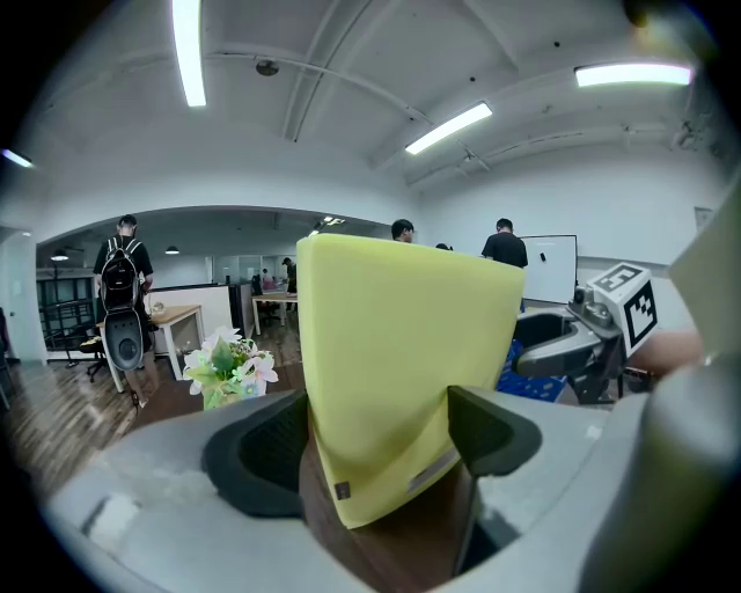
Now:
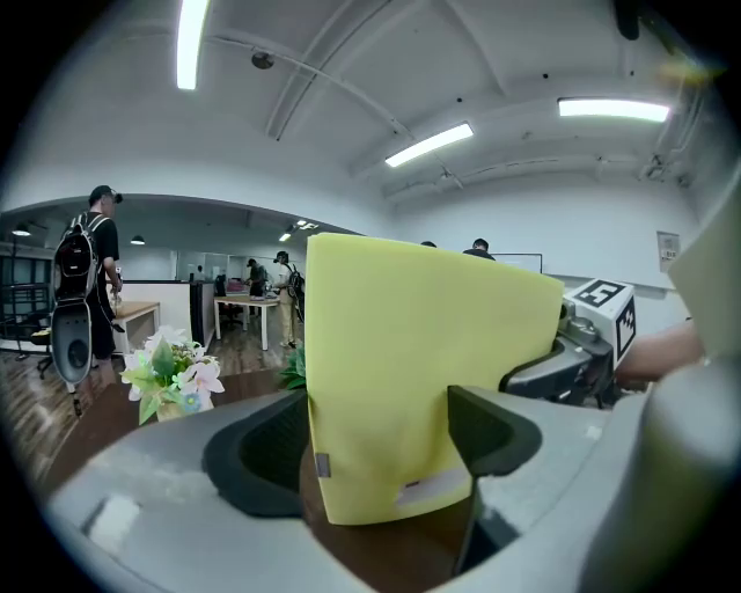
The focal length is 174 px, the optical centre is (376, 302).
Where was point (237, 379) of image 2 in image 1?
[284, 370]
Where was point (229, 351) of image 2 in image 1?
[270, 345]
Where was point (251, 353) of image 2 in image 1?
[290, 346]
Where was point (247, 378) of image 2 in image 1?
[292, 368]
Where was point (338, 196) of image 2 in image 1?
[362, 189]
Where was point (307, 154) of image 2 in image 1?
[326, 152]
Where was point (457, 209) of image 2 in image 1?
[485, 191]
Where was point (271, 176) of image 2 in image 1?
[294, 177]
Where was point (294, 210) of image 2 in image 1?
[319, 207]
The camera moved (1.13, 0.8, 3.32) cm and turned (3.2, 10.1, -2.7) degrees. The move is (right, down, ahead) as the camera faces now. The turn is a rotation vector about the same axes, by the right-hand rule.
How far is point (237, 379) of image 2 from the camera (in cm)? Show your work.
In image 1: (284, 370)
Lens distortion: too large to triangulate
Estimated depth ≈ 42.0 cm
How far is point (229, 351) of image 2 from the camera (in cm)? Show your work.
In image 1: (270, 345)
Lens distortion: too large to triangulate
Estimated depth ≈ 203.1 cm
